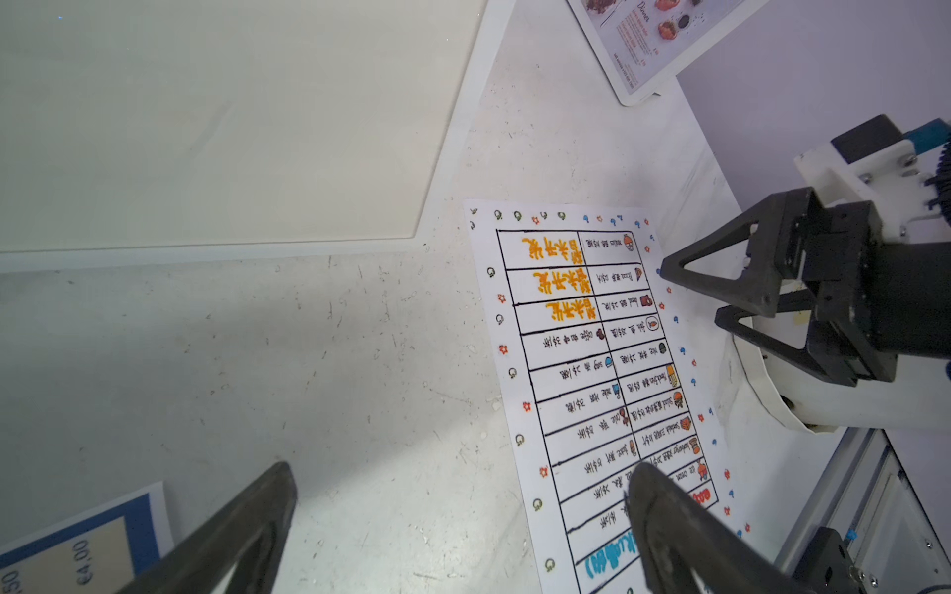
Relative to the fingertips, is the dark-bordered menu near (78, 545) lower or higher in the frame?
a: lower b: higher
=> a: lower
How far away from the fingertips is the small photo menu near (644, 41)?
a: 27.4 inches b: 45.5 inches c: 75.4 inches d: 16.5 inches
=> d: 16.5 inches
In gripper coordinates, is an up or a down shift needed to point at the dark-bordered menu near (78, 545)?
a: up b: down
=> b: down
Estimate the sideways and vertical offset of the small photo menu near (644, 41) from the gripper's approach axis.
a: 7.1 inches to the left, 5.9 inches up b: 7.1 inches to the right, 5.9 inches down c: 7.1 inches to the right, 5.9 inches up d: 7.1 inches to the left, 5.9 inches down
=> c: 7.1 inches to the right, 5.9 inches up
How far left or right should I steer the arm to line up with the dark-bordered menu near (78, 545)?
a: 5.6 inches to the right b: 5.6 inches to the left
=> b: 5.6 inches to the left
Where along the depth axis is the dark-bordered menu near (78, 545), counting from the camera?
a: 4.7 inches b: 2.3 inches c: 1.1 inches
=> a: 4.7 inches
